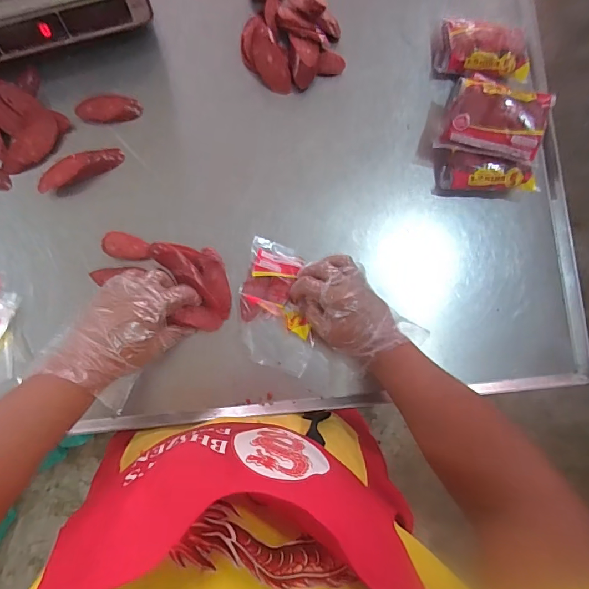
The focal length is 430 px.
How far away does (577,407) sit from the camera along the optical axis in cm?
136.5

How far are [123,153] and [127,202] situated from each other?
0.08 meters

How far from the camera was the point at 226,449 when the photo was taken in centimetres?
36.7

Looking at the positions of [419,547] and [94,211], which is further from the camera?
[94,211]

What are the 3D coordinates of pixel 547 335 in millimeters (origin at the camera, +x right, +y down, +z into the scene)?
(389, 63, 656)

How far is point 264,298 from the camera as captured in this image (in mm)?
622

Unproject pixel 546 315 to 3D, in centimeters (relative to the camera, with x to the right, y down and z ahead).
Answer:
(38.6, 3.3, 65.4)

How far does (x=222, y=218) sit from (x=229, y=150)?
0.12 m

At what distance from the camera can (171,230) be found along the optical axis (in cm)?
65.2

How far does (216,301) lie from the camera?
24.47 inches

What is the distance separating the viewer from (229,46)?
684 millimetres

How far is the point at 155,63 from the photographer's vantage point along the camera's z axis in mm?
681

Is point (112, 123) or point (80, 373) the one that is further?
point (112, 123)

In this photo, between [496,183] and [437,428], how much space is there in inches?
15.33

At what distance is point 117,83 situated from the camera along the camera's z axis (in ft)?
2.19

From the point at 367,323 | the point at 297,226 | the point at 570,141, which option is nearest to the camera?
the point at 367,323

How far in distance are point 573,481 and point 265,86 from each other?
1503mm

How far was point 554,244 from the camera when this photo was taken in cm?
67.1

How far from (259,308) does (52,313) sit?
30.3cm

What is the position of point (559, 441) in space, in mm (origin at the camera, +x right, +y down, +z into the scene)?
(865, 481, 1392)

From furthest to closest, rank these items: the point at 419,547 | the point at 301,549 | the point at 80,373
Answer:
the point at 80,373, the point at 419,547, the point at 301,549

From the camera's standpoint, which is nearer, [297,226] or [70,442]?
[297,226]

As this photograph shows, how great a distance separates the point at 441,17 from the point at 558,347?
55.4 centimetres
